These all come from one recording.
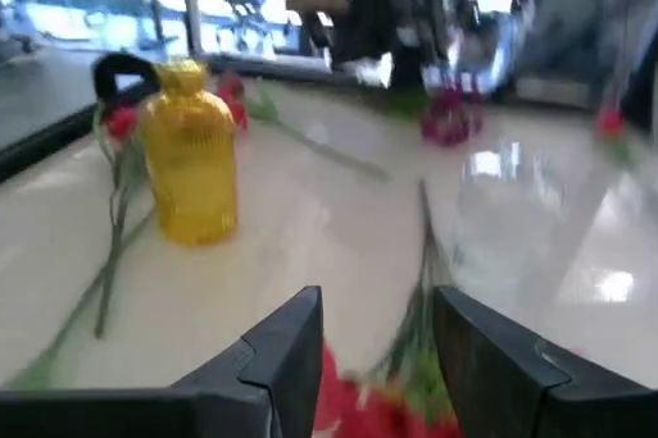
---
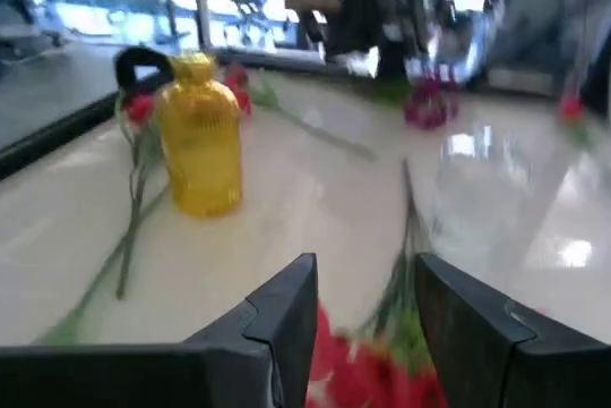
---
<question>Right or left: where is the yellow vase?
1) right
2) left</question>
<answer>2</answer>
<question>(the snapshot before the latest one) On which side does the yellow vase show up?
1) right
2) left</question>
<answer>2</answer>
